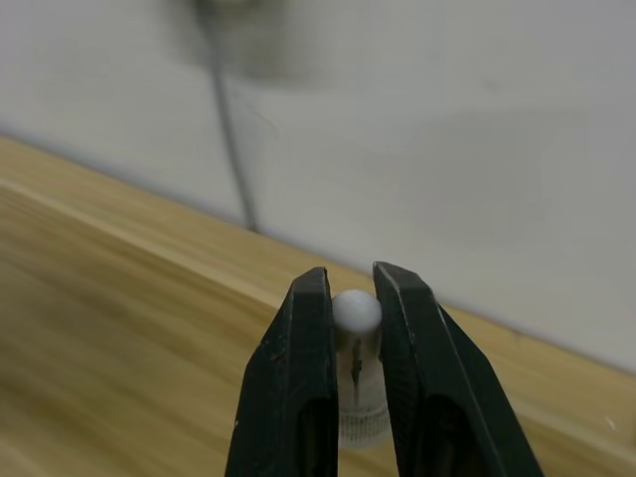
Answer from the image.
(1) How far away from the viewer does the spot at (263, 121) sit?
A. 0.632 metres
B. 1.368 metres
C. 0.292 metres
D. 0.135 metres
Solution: C
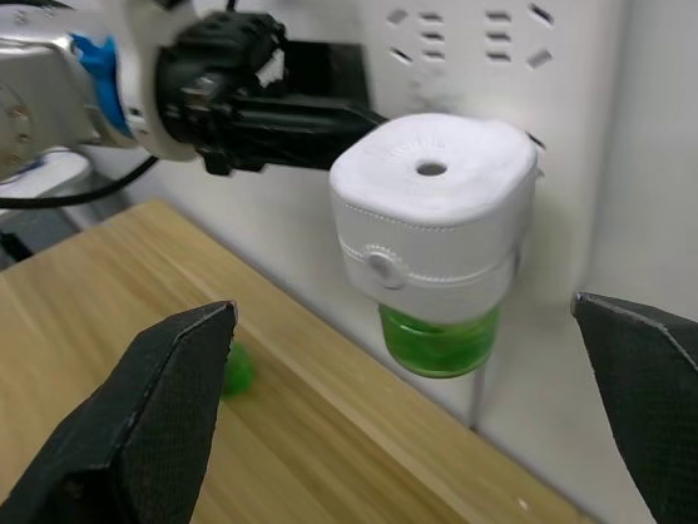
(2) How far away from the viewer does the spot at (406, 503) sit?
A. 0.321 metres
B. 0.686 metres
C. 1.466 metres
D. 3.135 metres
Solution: A
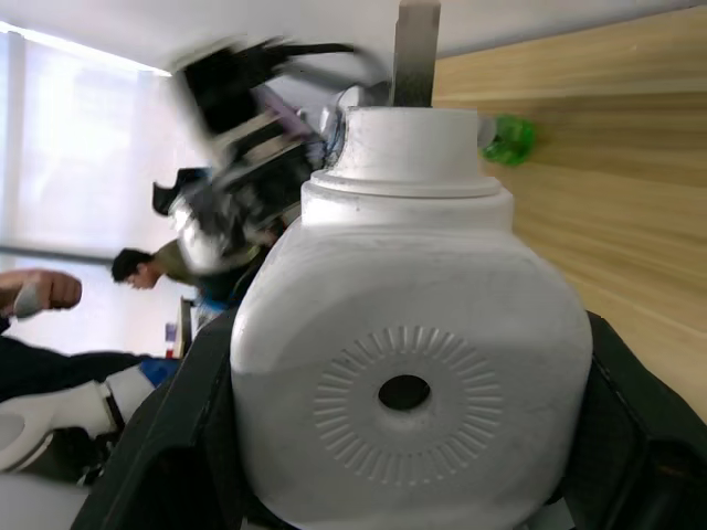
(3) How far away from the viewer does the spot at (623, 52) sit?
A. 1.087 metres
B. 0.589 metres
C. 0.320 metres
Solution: C
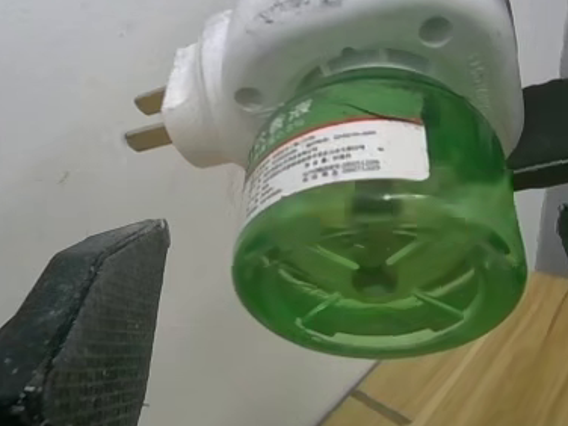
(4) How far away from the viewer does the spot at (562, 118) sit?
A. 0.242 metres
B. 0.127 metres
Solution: B
